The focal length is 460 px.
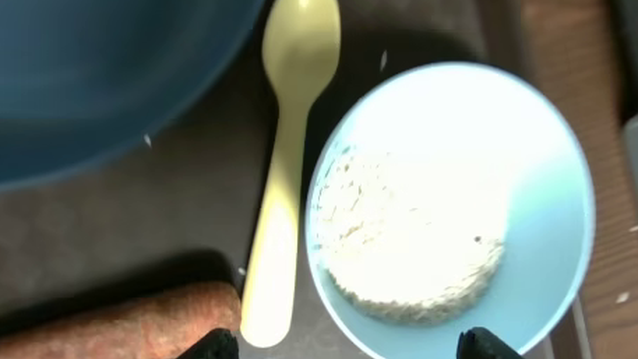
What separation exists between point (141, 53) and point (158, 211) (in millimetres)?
65

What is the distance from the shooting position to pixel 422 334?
0.615 feet

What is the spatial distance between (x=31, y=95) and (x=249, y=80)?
8.5cm

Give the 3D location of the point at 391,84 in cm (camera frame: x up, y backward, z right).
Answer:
(3.5, -16.8, 2.7)

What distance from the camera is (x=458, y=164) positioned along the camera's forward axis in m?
0.210

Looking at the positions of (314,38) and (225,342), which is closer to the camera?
(225,342)

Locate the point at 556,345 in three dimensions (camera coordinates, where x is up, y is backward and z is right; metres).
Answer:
(-0.088, -0.229, 0.125)

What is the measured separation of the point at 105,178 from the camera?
0.192m

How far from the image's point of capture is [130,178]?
7.62 inches

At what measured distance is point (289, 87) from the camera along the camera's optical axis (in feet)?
0.643

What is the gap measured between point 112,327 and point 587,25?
0.267m

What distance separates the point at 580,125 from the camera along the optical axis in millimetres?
234

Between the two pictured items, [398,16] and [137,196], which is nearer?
[137,196]

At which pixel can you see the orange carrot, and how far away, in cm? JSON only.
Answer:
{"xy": [63, 345], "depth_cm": 17.1}

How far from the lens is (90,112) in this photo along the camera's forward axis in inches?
7.05

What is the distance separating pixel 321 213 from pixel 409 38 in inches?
3.76

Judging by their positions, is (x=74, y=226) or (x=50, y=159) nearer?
(x=50, y=159)

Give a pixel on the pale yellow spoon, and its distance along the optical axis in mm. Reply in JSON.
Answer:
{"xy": [286, 150], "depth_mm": 194}

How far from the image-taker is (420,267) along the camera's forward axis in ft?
0.670

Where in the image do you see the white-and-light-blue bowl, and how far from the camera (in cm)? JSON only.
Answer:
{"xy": [552, 192], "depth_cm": 19.0}

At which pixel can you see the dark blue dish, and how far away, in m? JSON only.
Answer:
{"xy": [49, 52], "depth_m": 0.188}
